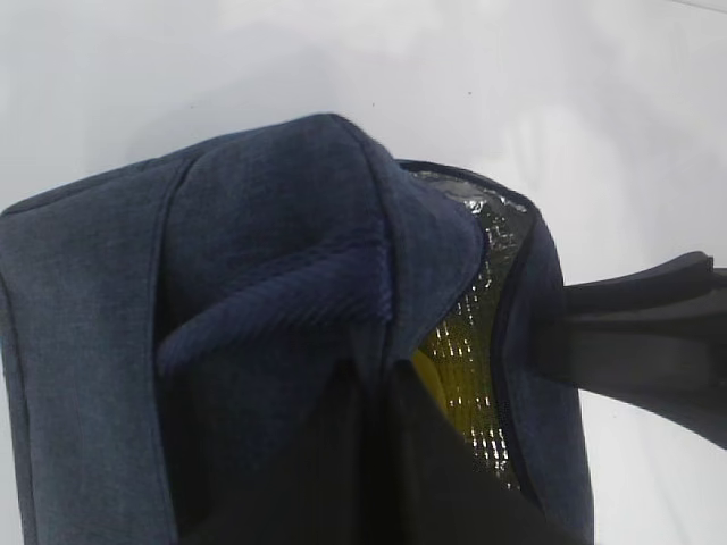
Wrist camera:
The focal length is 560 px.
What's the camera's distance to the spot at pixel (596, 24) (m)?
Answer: around 0.499 m
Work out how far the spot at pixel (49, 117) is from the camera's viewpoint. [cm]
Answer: around 30.0 cm
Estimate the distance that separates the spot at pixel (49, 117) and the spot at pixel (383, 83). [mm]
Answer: around 209 mm
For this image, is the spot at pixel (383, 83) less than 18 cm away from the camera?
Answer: no
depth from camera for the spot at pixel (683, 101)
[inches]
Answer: around 20.8 in
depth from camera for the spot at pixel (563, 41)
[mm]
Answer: around 477 mm
